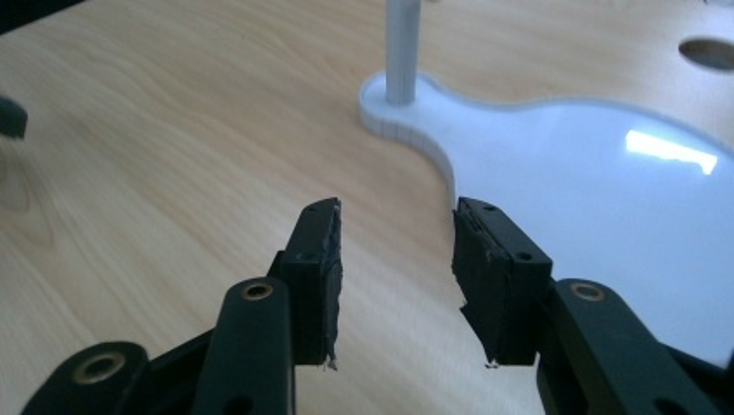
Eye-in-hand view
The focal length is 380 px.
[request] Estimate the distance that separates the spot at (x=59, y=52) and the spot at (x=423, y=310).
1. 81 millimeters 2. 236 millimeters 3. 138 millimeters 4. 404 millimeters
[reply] 4
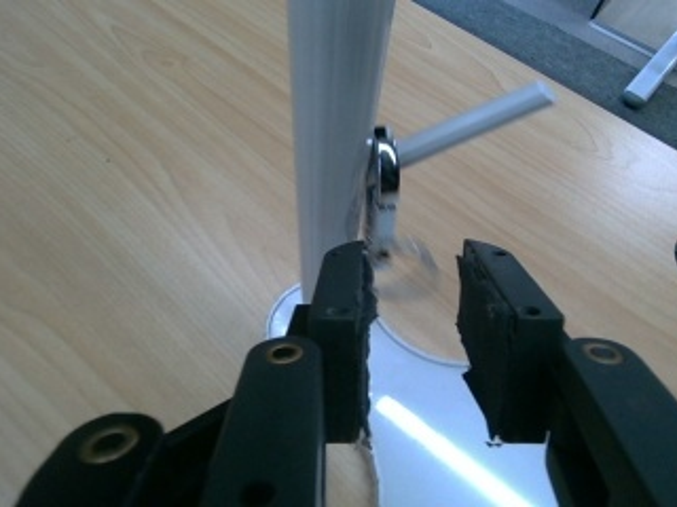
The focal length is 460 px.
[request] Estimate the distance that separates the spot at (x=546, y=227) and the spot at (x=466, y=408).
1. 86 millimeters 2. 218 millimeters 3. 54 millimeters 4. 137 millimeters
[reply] 4
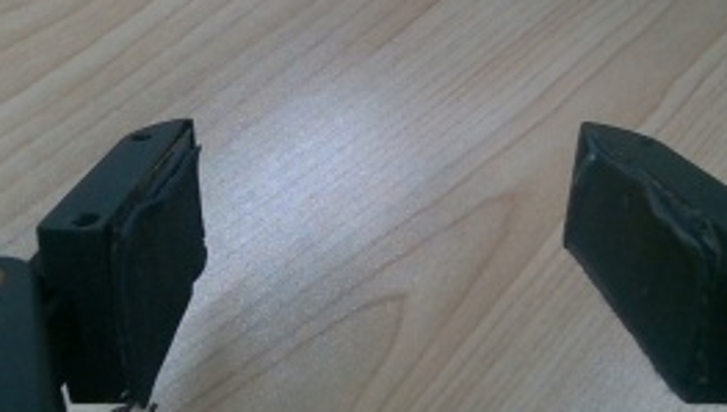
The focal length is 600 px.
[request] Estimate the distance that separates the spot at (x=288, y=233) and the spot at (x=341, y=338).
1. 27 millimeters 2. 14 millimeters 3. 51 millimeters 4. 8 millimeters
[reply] 1
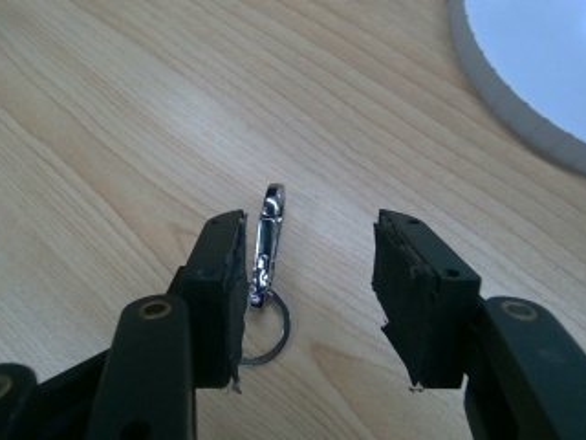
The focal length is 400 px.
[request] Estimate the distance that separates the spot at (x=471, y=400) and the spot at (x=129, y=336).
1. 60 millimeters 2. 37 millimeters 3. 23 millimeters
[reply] 1
